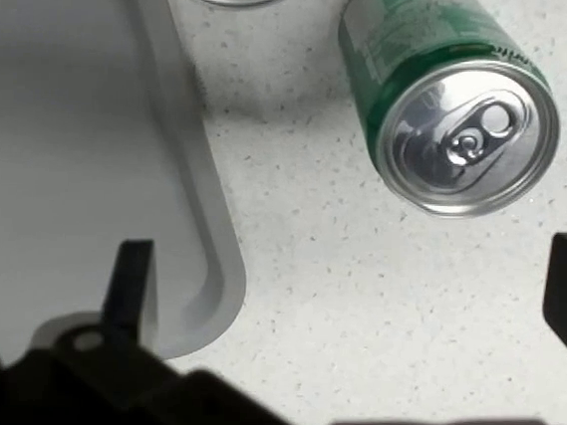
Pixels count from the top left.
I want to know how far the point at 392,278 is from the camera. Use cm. approx. 39.0 centimeters
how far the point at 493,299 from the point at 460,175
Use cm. approx. 18.8 centimeters
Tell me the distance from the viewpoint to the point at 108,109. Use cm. approx. 32.5 centimeters
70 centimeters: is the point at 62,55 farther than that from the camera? no
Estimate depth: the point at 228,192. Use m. approx. 0.356 meters
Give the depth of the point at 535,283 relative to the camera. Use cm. approx. 39.4 centimeters
